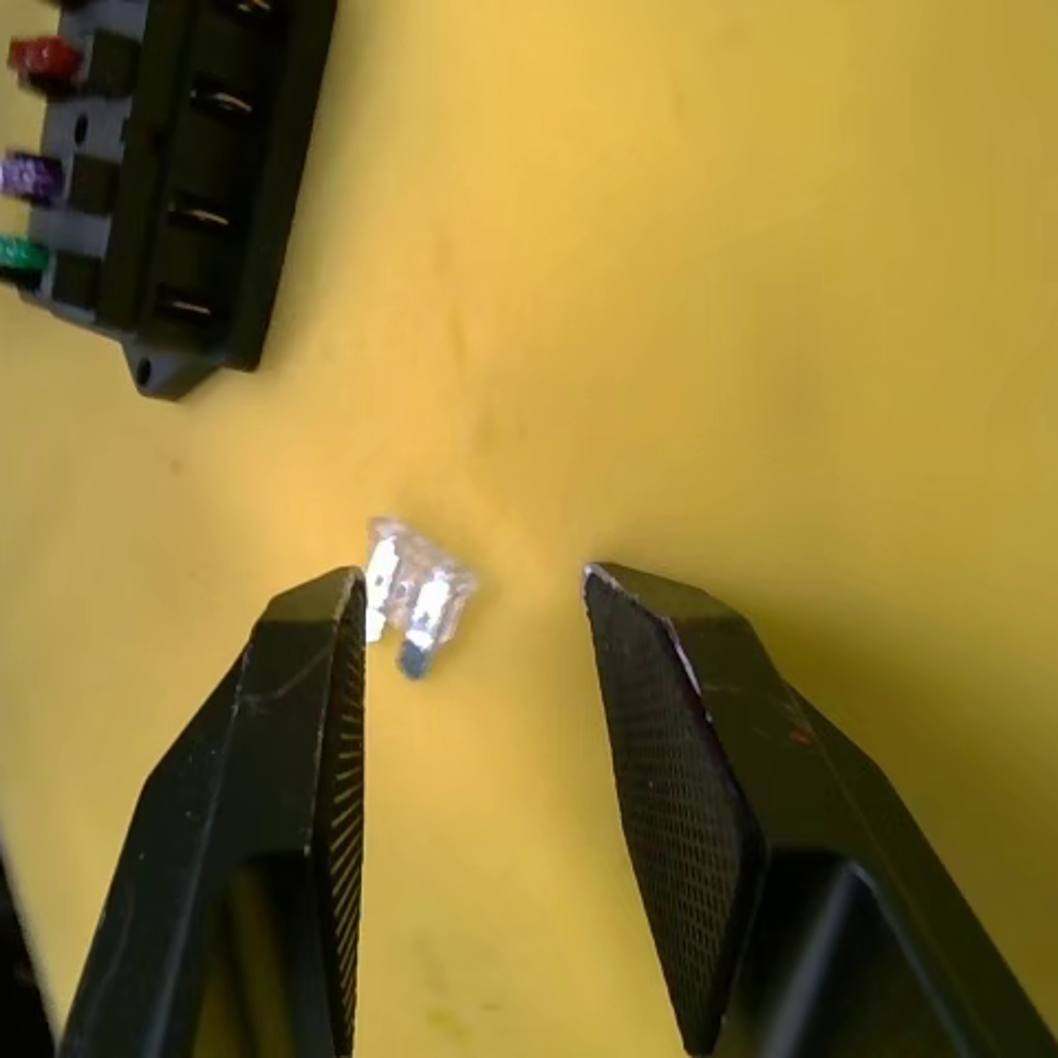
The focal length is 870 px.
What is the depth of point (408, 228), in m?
0.126
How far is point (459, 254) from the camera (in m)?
0.118
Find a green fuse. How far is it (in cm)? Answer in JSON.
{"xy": [12, 252], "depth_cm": 13.8}
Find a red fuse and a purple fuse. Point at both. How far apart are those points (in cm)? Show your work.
Red fuse: pixel (40, 56), depth ≈ 13.0 cm
Purple fuse: pixel (31, 177), depth ≈ 13.7 cm
Difference in the image plane ≈ 1.6 cm
Depth difference = 13.7 − 13.0 = 0.7 cm
Straight-line distance = √(difference in the image plane² + depth difference²) = √(1.6² + 0.7²) = 1.7 cm
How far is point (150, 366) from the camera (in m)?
0.162
